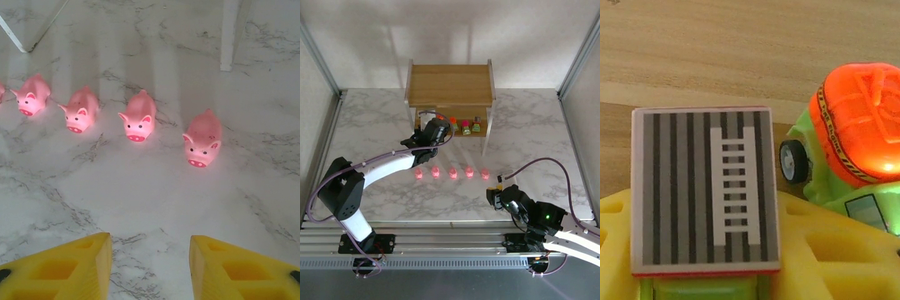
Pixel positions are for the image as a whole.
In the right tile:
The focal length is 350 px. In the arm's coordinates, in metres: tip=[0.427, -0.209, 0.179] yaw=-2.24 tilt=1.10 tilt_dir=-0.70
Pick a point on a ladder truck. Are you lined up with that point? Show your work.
Ladder truck: at (705, 189)
Going straight down, the gripper lands at: (705, 211)
Offset right in the picture ≈ -0.002 m
Offset up in the picture ≈ -0.005 m, after correcting for the viewing angle (in raw pixels, the point is above the landing spot)
Picture right, in the arm's axes = (cos(yaw), sin(yaw)) = (cos(-2.24), sin(-2.24)) = (-0.620, -0.784)
Picture up, in the arm's axes = (-sin(yaw), cos(yaw)) = (0.784, -0.620)
Move = offset right × picture right + offset up × picture up = -0.002 × (-0.620, -0.784) + (-0.005) × (0.784, -0.620) = (-0.003, 0.005) m
New position = tip + move = (0.427, -0.209) + (-0.003, 0.005) = (0.424, -0.204) m
Length of the move = √((-0.003)² + 0.005²) = 0.006 m
Lined up (within 0.02 m)? 0.006 < 0.02, so yes
